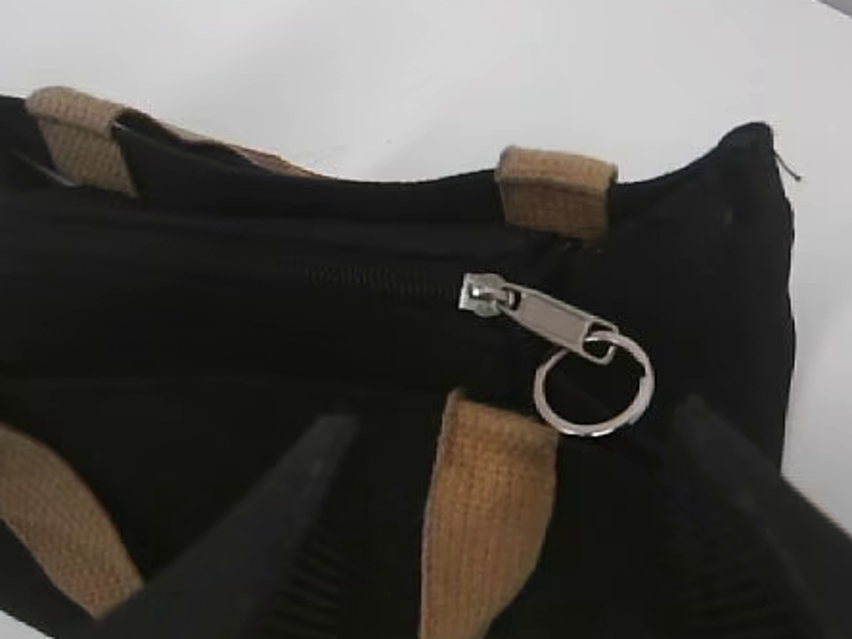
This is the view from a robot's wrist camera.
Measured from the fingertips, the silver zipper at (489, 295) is 7 centimetres away.
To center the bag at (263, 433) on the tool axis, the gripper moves 5 centimetres left and 4 centimetres down.
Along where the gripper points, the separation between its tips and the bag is 8 centimetres.
